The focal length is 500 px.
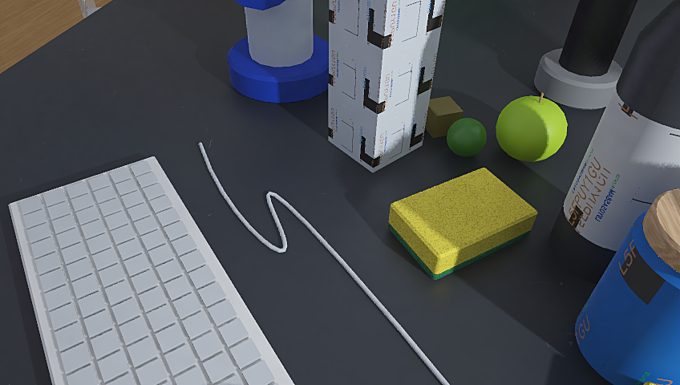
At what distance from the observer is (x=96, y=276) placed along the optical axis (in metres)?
0.380

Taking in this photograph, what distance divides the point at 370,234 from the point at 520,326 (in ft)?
0.465

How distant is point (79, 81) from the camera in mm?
619

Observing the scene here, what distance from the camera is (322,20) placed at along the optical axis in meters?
0.768

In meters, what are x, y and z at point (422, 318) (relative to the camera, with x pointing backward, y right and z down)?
(-0.375, 0.063, 0.095)

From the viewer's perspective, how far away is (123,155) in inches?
20.18

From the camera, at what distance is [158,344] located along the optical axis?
0.339m

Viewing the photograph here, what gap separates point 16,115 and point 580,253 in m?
0.596

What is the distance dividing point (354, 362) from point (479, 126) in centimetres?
27.3

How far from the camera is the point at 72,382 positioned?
0.315 m

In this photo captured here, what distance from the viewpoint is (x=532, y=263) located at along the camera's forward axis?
1.367ft

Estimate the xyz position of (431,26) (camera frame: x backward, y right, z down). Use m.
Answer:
(-0.435, 0.079, -0.145)

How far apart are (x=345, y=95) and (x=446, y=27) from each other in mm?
358

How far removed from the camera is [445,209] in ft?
1.377

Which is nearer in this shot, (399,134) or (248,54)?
(399,134)

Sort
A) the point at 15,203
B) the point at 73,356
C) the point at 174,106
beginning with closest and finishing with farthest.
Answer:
the point at 73,356, the point at 15,203, the point at 174,106

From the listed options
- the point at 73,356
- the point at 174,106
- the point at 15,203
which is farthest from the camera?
the point at 174,106

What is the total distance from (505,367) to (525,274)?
90mm

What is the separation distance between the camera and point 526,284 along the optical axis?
0.401 m

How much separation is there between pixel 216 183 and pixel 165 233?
0.268 feet

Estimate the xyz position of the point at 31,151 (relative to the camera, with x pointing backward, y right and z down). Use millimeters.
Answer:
(-513, -318, -42)

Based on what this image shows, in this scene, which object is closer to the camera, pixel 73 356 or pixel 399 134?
pixel 73 356

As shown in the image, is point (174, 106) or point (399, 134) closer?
point (399, 134)
